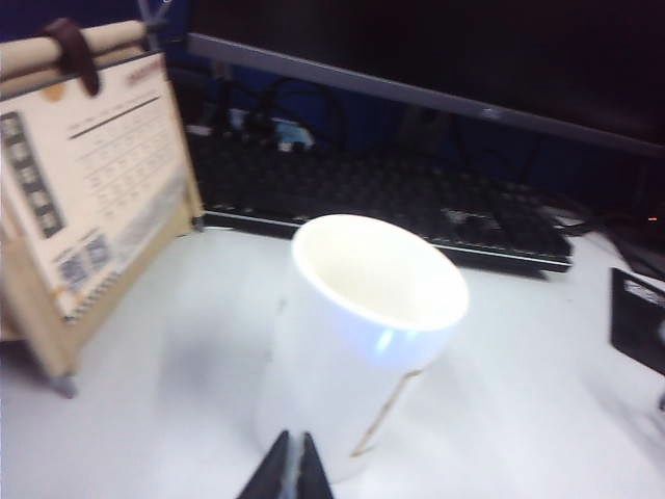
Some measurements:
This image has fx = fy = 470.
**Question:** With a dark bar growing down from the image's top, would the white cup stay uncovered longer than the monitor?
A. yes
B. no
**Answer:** A.

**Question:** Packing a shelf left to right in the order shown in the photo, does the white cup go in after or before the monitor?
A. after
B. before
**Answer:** B.

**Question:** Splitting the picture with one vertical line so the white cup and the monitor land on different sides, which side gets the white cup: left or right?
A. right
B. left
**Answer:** B.

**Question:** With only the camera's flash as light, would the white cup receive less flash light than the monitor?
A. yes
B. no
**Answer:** B.

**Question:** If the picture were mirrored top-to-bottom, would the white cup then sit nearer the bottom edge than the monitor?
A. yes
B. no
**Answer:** B.

